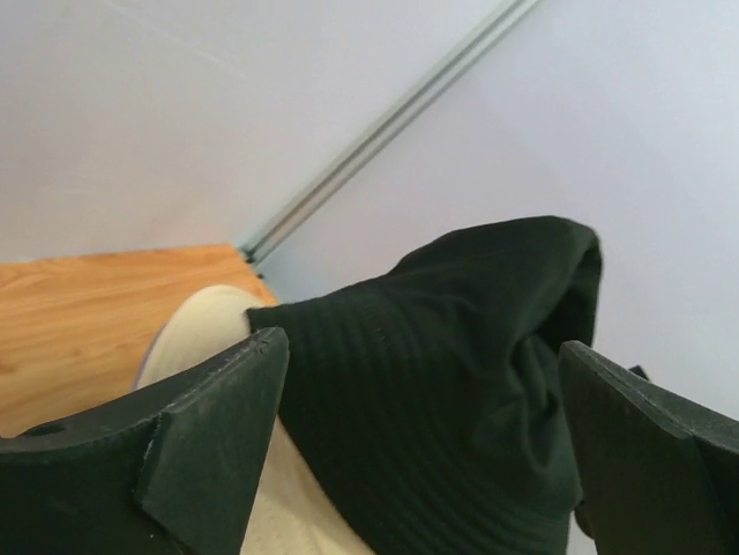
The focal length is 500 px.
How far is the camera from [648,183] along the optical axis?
0.671 metres

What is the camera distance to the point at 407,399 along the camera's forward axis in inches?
7.90

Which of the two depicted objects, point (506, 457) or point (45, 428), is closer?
point (45, 428)

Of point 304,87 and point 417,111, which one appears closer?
point 304,87

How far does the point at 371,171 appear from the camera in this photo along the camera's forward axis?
0.775 meters

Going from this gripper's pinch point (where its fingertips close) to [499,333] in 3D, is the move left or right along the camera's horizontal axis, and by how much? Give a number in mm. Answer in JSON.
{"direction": "right", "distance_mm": 37}

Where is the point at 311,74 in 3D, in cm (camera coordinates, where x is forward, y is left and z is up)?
(50.7, 5.7, 20.2)

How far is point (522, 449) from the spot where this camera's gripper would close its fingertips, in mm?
85

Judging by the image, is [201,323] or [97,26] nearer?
[201,323]

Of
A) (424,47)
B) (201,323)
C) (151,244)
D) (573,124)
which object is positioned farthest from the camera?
(573,124)

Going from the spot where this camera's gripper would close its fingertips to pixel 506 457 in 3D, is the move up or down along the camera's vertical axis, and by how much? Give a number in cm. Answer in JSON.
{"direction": "down", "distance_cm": 5.4}

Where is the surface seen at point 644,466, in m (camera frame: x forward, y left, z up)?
(0.084, -0.049, -0.034)

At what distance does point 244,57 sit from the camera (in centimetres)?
41.3

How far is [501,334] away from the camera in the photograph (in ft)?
0.644

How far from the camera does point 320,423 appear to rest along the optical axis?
0.676ft

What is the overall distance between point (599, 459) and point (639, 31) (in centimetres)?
74.0

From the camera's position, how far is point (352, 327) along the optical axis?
8.09 inches

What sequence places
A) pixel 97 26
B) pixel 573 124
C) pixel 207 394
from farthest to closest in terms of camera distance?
1. pixel 573 124
2. pixel 97 26
3. pixel 207 394

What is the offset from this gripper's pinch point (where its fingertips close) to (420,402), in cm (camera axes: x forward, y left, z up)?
(5.2, -0.6, -3.1)

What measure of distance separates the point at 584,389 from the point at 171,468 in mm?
92

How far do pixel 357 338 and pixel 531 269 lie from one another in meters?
0.083

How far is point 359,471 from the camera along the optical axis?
20.7 centimetres

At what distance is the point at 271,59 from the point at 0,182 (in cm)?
21.9

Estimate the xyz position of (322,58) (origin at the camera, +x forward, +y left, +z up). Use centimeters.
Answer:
(49.4, 4.4, 21.3)

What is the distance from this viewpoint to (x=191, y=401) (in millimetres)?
94

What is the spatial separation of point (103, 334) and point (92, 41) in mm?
248

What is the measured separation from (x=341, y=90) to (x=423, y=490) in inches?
19.19
